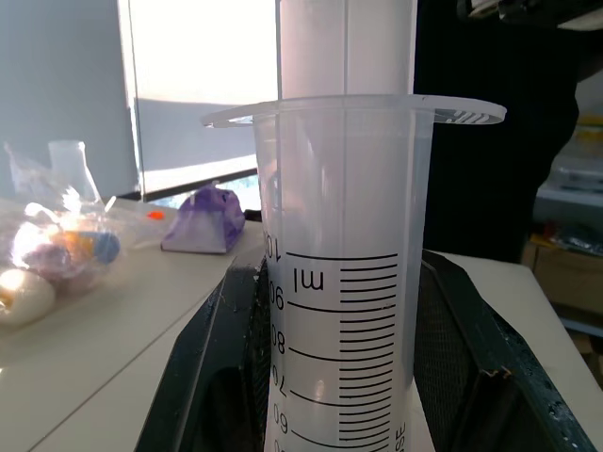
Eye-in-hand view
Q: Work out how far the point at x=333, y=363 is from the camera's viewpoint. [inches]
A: 3.0 in.
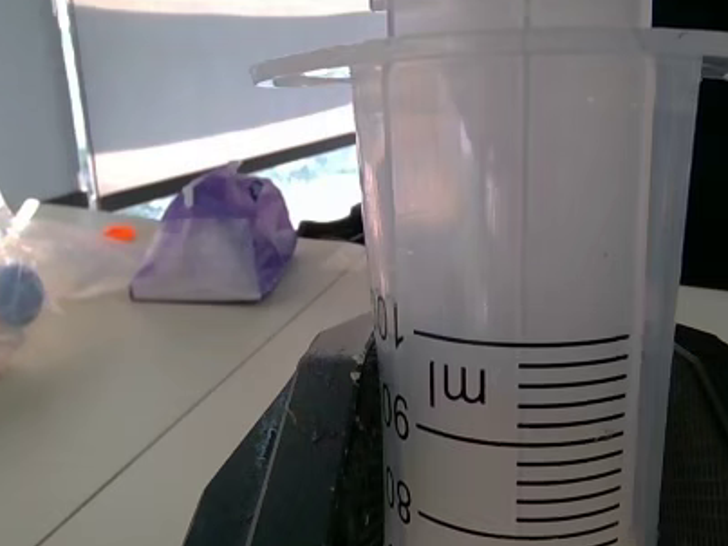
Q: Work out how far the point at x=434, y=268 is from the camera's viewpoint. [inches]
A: 2.9 in.
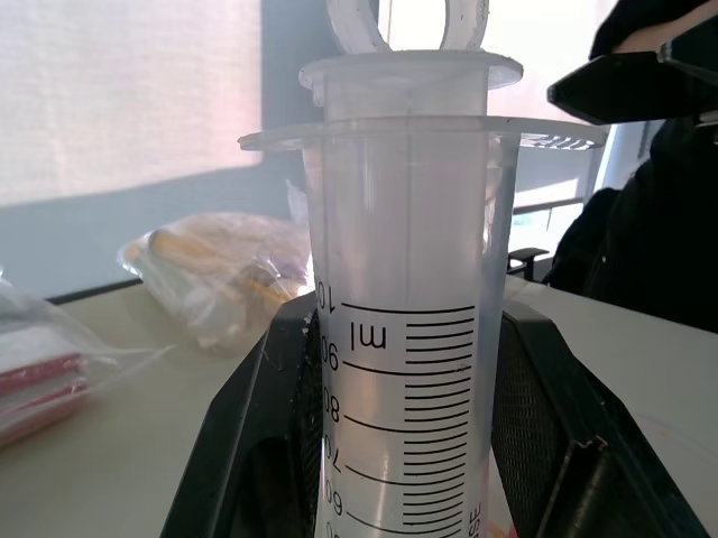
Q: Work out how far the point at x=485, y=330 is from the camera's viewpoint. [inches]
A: 3.1 in.
